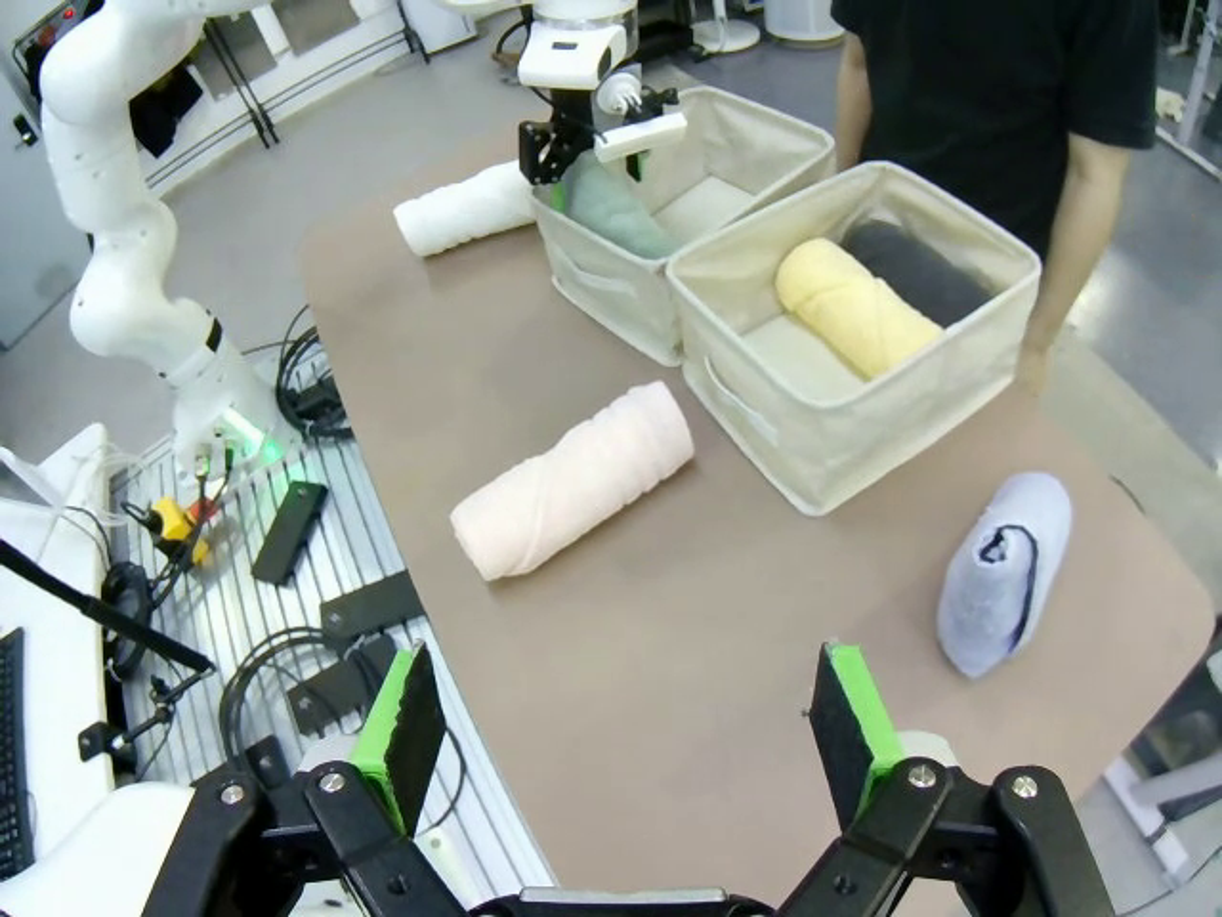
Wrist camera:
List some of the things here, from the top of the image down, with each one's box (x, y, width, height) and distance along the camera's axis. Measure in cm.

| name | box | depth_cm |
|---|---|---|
| beige fabric storage bin | [535, 88, 299, 277] | 79.4 |
| beige fabric storage bin | [668, 162, 373, 354] | 49.2 |
| white rolled towel | [393, 162, 142, 96] | 83.2 |
| dark gray rolled towel | [842, 220, 151, 109] | 61.4 |
| yellow rolled towel | [775, 239, 166, 139] | 63.3 |
| white rolled towel | [451, 380, 242, 201] | 55.9 |
| white rolled towel | [938, 472, 135, 206] | 34.8 |

